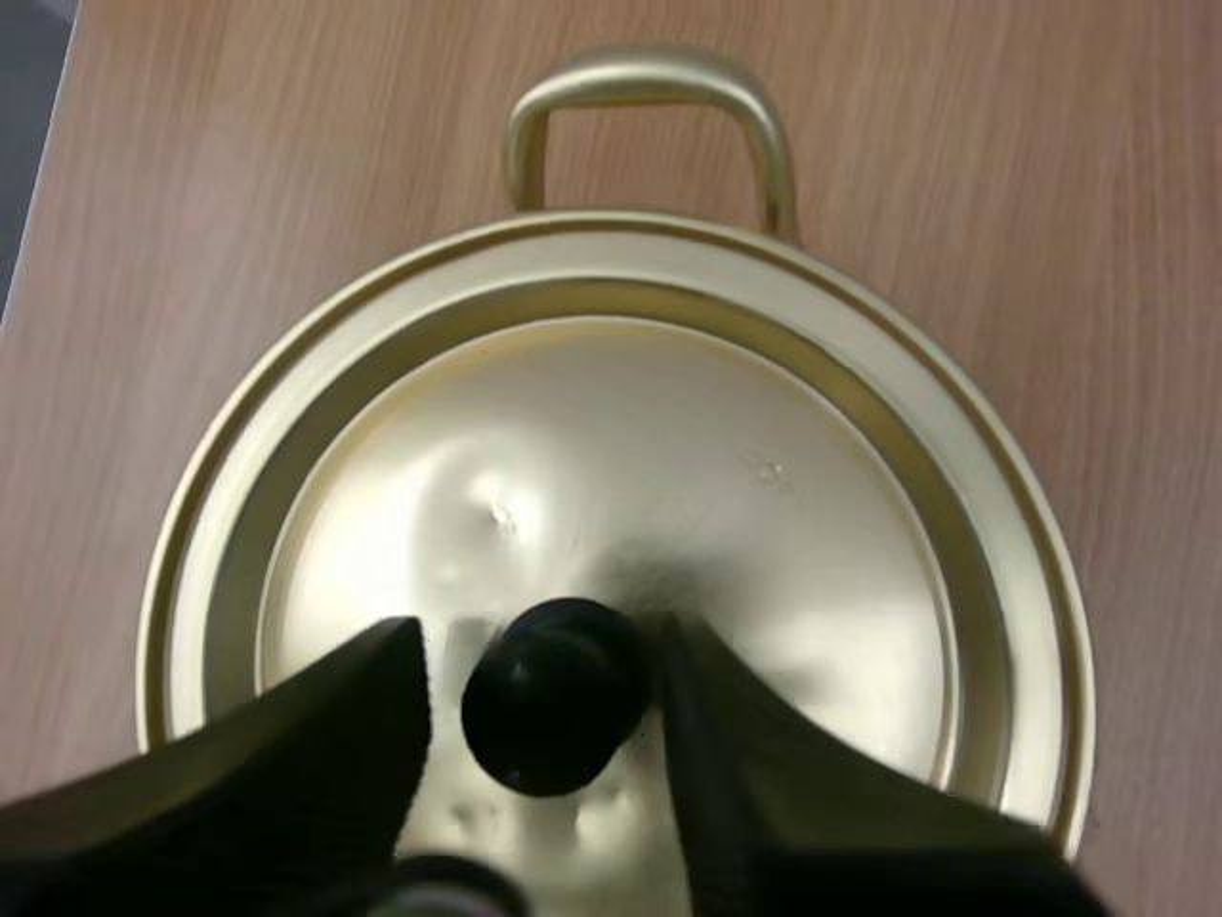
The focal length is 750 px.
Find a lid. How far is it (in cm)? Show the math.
Pixel: (638, 411)
Edges: (156, 558), (1001, 425)
Size in pixels = √((1001 − 156)² + (558 − 425)²) = 855 px
Real size ≈ 16.1 cm
Distance = focal length × real size / size in pixels = 750 × 16.1 / 855 = 14.1 cm
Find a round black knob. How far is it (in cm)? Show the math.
Pixel: (558, 692)
Edges: (493, 775), (619, 614)
Size in pixels = √((619 − 493)² + (775 − 614)²) = 204 px
Real size ≈ 3.2 cm
Distance = focal length × real size / size in pixels = 750 × 3.2 / 204 = 11.8 cm
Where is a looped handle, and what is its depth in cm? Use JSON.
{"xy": [608, 77], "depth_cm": 12.2}
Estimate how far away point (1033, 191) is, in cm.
19.7
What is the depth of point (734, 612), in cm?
13.4
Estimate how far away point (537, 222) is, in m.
0.14
